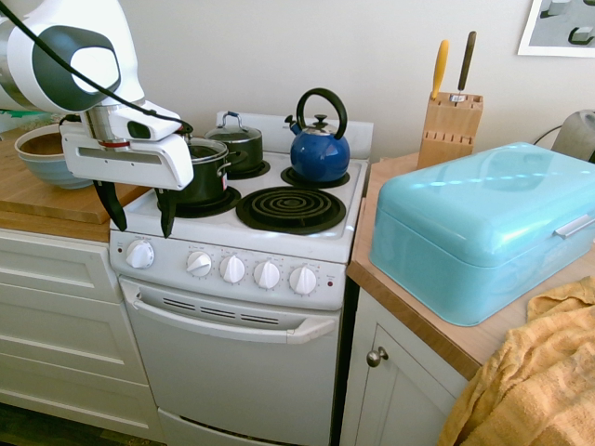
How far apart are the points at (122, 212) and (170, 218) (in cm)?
9.2
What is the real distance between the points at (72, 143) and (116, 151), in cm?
7.1
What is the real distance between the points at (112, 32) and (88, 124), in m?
0.123
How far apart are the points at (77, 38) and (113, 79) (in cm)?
5.7
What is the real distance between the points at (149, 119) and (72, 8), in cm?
14.0
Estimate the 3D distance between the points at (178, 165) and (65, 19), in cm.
20.1
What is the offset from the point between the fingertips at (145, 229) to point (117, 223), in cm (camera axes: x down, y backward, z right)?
-1.1, 0.7, -4.4
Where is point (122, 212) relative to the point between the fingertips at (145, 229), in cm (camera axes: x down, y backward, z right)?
-3.0, 0.2, -3.8
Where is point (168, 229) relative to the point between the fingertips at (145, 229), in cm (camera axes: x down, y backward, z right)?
-0.2, 2.0, 4.6
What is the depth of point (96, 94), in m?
0.407
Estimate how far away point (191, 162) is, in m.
0.545
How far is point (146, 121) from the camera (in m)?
0.484
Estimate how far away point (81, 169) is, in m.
0.562
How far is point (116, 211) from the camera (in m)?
0.603
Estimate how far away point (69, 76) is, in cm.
37.5
